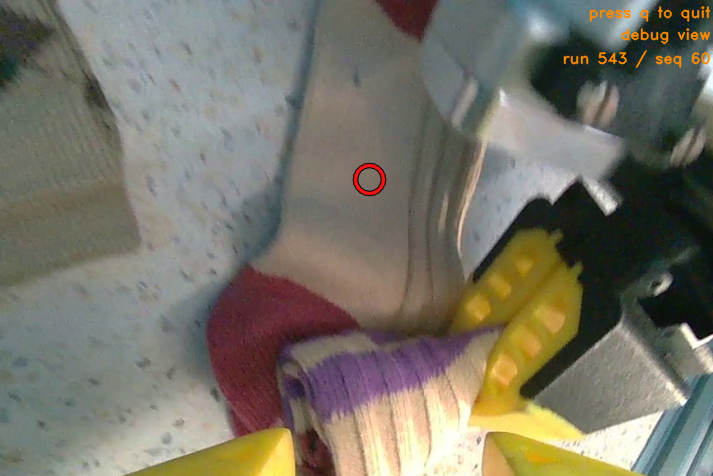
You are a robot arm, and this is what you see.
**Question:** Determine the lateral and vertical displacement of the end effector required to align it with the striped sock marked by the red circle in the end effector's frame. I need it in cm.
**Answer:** left by 1 centimeter, up by 3 centimeters

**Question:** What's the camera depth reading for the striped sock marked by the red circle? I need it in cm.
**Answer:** 17 centimeters

